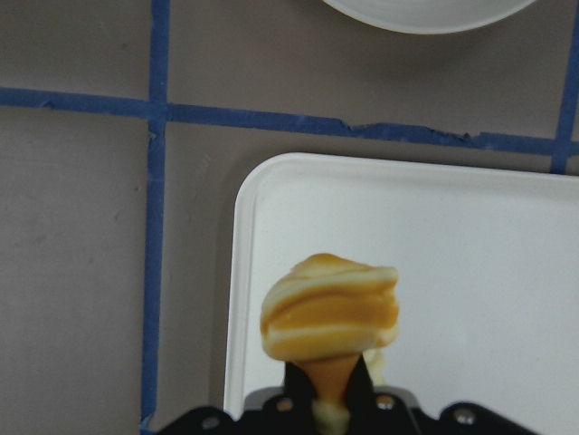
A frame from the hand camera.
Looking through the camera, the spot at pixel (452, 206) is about 0.253 m away.
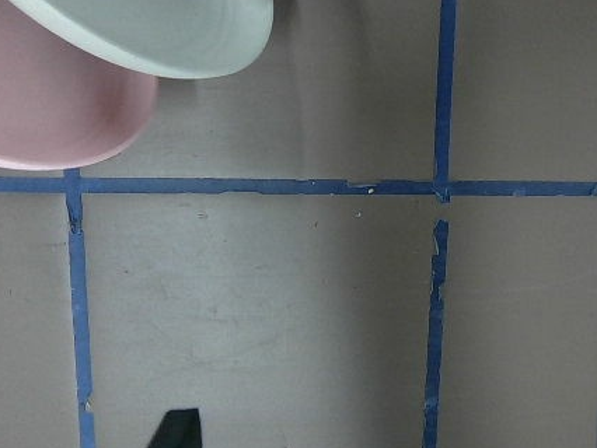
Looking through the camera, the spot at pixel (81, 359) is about 0.459 m away.
